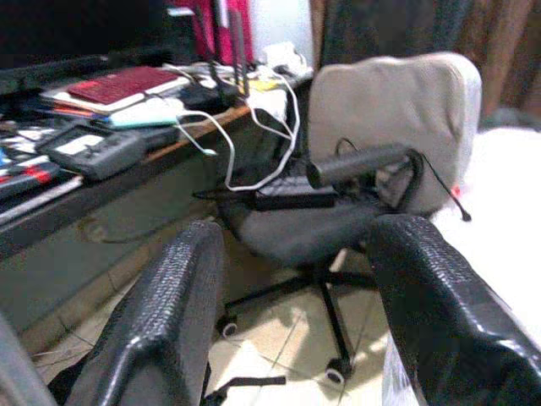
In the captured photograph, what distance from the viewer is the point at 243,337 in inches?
42.87

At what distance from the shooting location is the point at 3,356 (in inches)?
16.55

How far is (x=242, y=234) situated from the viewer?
834mm

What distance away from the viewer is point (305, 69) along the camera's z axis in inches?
39.14

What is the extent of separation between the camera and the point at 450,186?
683 mm

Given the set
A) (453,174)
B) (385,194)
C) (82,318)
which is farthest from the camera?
(82,318)

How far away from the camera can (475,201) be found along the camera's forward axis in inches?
27.23

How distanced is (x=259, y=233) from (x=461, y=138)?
0.464 meters

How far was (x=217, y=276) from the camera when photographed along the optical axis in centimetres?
9.5

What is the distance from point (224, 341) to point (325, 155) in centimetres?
66.0

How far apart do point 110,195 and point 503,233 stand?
638 mm

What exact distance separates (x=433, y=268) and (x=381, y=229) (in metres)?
0.026

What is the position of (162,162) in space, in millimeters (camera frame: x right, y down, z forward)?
(-173, -61, 538)

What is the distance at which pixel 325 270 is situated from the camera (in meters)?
1.197

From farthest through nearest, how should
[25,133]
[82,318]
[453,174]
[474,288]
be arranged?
[82,318]
[453,174]
[25,133]
[474,288]

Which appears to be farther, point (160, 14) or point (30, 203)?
point (160, 14)

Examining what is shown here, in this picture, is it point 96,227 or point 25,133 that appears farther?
point 96,227

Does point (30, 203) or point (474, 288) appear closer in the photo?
point (474, 288)

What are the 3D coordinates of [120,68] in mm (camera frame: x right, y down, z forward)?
(-392, -342, 875)

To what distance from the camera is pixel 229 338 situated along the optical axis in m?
1.093

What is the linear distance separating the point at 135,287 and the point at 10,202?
0.419 metres

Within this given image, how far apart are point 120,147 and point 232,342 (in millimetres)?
806

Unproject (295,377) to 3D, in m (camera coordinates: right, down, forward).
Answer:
(0.065, 0.505, 0.976)
